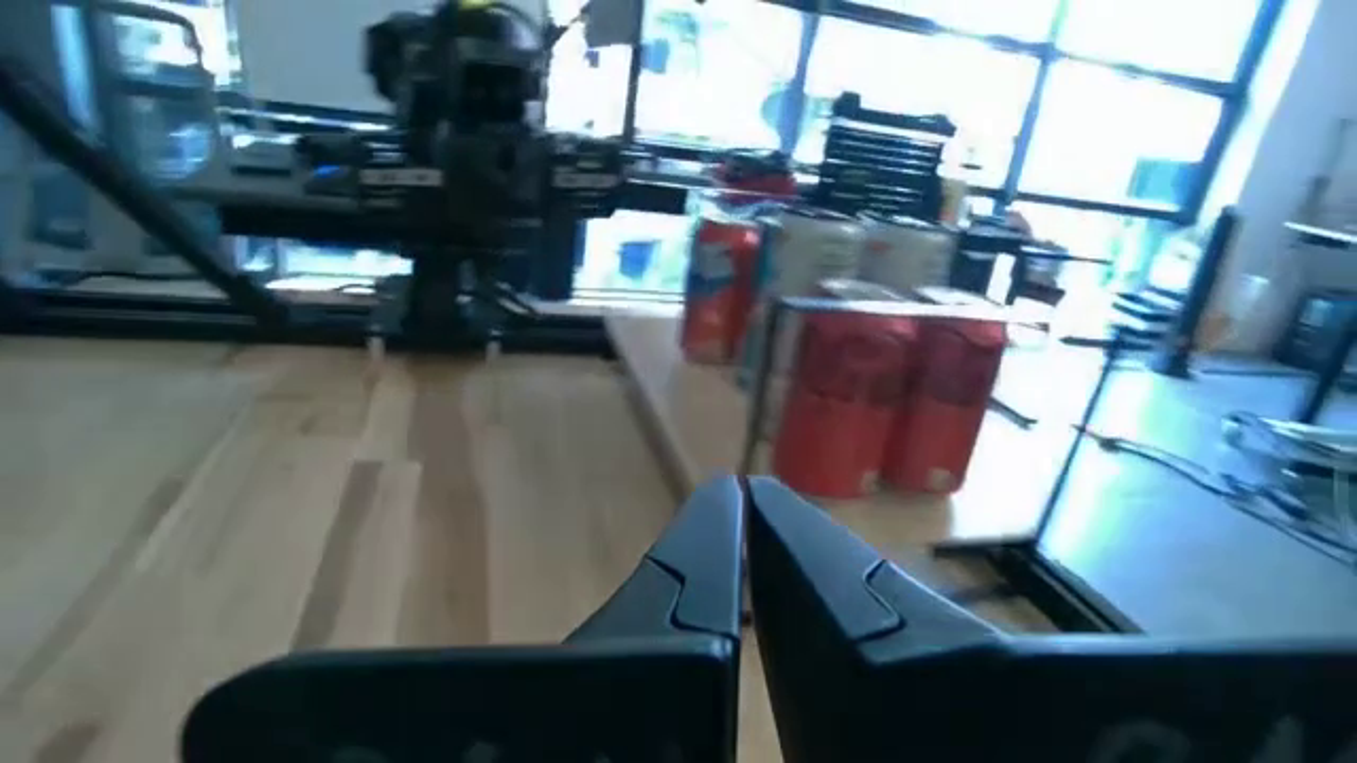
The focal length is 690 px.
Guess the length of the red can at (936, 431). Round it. ~0.11 metres
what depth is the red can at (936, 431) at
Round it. ~0.41 metres
